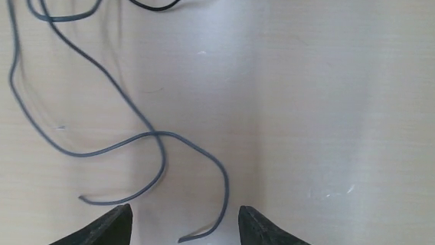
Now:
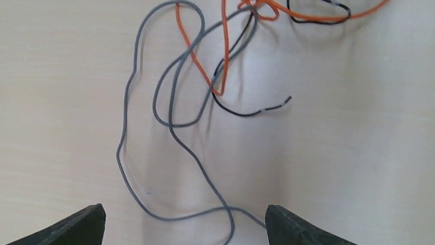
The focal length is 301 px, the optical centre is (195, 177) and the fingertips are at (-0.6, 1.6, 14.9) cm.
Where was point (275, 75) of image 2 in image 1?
out of view
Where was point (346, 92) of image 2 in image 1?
out of view
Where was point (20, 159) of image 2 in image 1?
out of view
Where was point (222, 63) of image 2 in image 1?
out of view
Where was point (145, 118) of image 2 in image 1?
[40, 31]
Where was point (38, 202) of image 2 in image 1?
out of view
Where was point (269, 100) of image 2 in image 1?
out of view
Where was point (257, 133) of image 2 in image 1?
[182, 32]
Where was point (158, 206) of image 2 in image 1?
[74, 141]
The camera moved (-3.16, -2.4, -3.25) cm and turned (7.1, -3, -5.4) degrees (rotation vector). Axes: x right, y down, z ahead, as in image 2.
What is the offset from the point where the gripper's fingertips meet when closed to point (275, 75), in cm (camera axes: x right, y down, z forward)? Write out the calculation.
Same point in image 1: out of view, so can't triangulate
Depth by eye ≈ 17.6 cm
Right of the camera = (x − centre x) × depth ÷ focal length = (275 − 195) × 17.6 ÷ 301 = 4.7 cm
Down from the camera = (y − centre y) × depth ÷ focal length = (75 − 177) × 17.6 ÷ 301 = -6.0 cm
Offset = (right, down, depth) − fingertips = (4.7, -6.0, 17.6) − (-0.6, 1.6, 14.9) = (5.3, -7.6, 2.7) cm
Between the fingers? no
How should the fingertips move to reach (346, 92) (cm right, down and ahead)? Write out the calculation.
Same point in image 1: out of view, so can't triangulate
Depth by eye ≈ 16.9 cm
Right of the camera = (x − centre x) × depth ÷ focal length = (346 − 195) × 16.9 ÷ 301 = 8.5 cm
Down from the camera = (y − centre y) × depth ÷ focal length = (92 − 177) × 16.9 ÷ 301 = -4.8 cm
Offset = (right, down, depth) − fingertips = (8.5, -4.8, 16.9) − (-0.6, 1.6, 14.9) = (9.1, -6.4, 2.0) cm
Between the fingers? no
